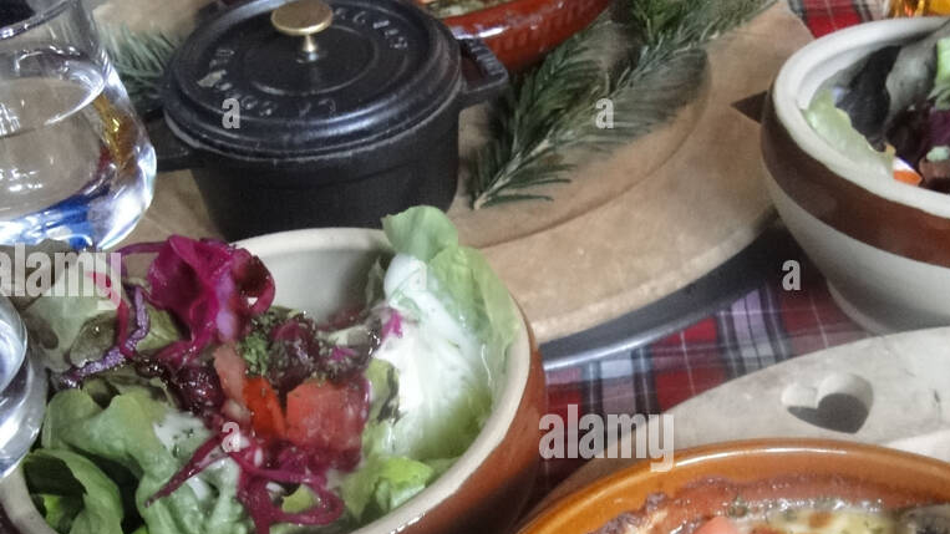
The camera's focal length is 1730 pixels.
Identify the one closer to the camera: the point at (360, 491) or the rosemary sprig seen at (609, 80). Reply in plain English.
The point at (360, 491) is closer.
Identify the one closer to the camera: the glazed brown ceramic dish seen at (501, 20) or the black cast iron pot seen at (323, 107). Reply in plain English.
The black cast iron pot is closer.
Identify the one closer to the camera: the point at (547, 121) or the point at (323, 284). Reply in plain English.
The point at (323, 284) is closer.
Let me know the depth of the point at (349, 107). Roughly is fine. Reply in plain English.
Somewhere near 0.57 m.
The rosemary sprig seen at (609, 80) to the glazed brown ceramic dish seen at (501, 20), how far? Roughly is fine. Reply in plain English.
About 0.05 m apart.
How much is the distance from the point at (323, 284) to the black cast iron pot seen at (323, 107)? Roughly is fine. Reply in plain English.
It comes to 0.07 m.
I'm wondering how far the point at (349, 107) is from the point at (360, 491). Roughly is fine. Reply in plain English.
Around 0.15 m.
